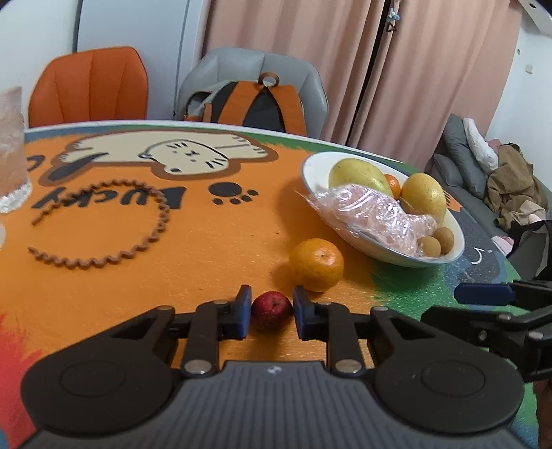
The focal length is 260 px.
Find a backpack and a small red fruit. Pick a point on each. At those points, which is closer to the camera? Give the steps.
Backpack: pixel (255, 100), depth ≈ 66.7 cm
Small red fruit: pixel (272, 310), depth ≈ 12.8 cm
Compare the depths: 12.8 < 66.7
Closer to the camera: small red fruit
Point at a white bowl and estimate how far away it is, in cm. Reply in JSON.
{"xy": [312, 166], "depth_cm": 27.9}
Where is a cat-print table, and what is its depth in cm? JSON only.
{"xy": [207, 249], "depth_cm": 20.2}
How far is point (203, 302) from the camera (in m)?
0.164
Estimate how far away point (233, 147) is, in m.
0.370
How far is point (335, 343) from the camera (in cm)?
7.2
